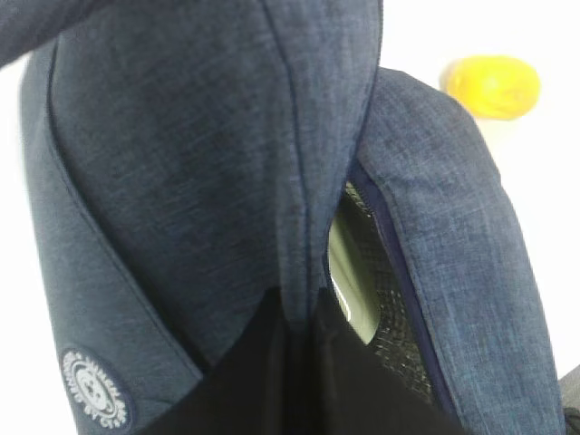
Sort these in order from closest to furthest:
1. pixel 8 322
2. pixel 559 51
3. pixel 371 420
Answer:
pixel 371 420 < pixel 8 322 < pixel 559 51

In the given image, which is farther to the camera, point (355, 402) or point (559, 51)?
point (559, 51)

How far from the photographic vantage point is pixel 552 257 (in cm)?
40.3

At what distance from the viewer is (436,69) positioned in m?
0.35

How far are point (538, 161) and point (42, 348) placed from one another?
404mm

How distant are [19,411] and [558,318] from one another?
0.43m

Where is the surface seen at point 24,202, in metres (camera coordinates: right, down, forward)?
(-0.156, 0.000, 0.266)

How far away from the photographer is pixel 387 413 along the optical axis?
0.07 m

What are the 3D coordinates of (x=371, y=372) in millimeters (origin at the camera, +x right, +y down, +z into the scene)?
(14, 28, 75)

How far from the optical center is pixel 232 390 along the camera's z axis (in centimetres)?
7.0

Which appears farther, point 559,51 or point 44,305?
point 559,51

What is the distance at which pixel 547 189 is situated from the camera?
396 millimetres

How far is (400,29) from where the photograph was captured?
33.7 centimetres

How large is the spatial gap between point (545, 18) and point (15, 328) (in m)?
0.46

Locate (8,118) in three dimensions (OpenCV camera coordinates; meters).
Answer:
(-0.162, -0.049, 0.259)

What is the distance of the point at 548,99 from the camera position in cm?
38.7

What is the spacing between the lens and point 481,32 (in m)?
0.36

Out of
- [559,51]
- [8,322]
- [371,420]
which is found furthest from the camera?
[559,51]

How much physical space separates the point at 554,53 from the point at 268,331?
1.330 ft

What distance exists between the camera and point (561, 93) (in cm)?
39.0

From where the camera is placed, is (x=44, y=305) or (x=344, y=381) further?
(x=44, y=305)

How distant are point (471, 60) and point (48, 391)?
36.8cm

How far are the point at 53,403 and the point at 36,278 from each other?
3.11 inches
